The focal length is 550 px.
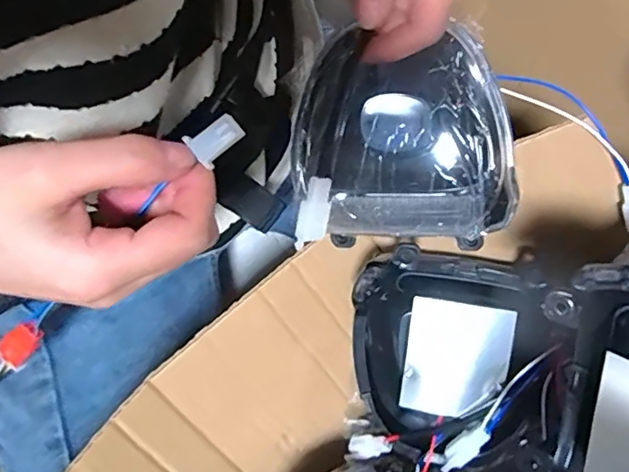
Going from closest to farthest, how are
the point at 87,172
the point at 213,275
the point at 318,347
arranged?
the point at 87,172
the point at 318,347
the point at 213,275

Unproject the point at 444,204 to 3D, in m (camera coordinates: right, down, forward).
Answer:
(0.072, -0.018, 0.294)

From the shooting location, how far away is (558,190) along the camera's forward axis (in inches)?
12.79

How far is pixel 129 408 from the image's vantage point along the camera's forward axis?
344 millimetres

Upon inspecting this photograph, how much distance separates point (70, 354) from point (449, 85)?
0.301 meters

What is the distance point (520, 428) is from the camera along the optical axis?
0.358 m

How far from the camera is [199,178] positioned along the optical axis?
223mm

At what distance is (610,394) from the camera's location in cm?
23.3

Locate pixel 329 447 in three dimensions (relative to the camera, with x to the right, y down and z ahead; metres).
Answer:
(0.015, 0.138, 0.407)

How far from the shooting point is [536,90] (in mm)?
296

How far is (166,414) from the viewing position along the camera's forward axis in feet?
1.170

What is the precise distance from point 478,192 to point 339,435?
8.17 inches

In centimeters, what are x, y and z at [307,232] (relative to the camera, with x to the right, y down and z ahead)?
(-0.1, -0.4, 26.7)

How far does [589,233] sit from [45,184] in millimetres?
293

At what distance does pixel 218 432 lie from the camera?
1.228 ft

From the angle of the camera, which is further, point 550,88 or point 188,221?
point 550,88

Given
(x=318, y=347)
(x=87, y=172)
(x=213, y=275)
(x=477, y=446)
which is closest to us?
(x=87, y=172)

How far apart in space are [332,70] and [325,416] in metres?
0.232

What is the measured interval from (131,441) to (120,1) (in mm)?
246

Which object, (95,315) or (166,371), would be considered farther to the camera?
(95,315)

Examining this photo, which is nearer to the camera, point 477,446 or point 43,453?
point 477,446

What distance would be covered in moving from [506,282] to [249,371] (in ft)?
0.553

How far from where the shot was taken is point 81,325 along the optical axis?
41.6cm
